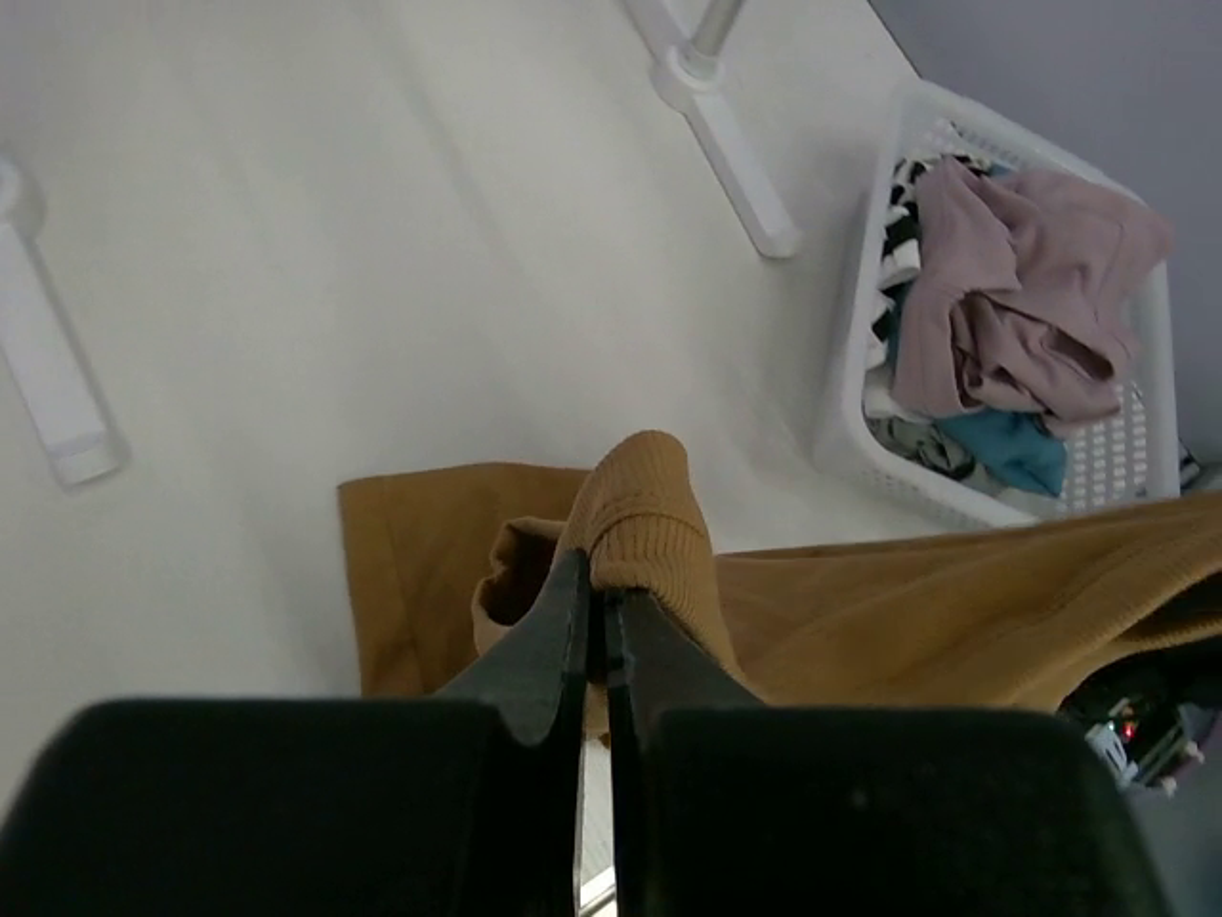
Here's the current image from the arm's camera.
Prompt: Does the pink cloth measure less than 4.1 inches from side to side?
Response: no

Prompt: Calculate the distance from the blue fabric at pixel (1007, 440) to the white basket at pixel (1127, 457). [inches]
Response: about 4.4 inches

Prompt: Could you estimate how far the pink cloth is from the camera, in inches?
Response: about 19.2 inches

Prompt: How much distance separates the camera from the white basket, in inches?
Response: about 21.3 inches

